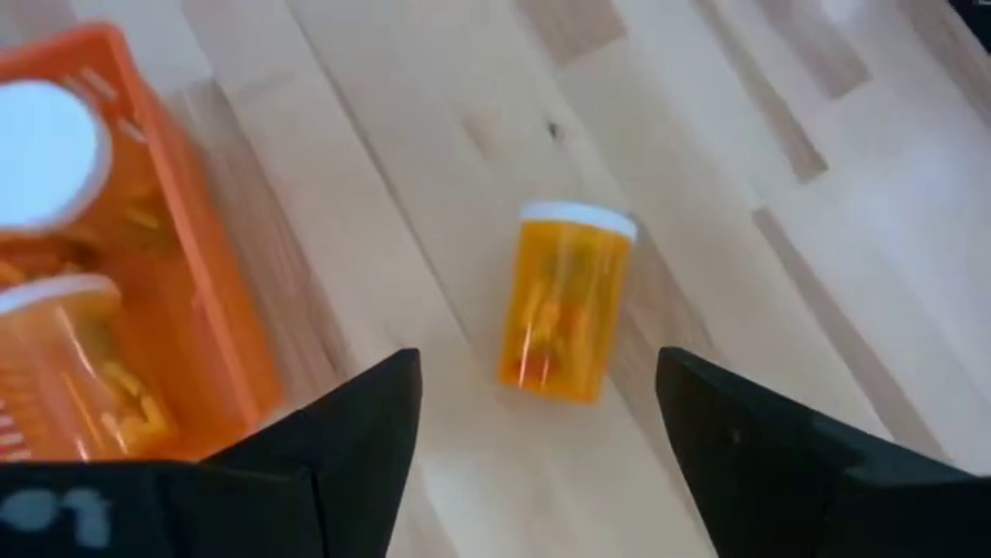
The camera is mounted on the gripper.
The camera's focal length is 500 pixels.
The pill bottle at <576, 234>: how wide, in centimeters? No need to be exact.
Just about 4 centimeters.
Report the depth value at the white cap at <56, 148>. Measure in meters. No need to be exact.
About 0.15 meters from the camera.
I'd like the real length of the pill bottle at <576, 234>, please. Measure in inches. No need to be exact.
Roughly 3 inches at its longest.
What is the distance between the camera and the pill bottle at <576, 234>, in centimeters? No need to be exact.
18 centimeters from the camera.
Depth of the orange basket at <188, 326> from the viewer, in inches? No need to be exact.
Looks like 8 inches.
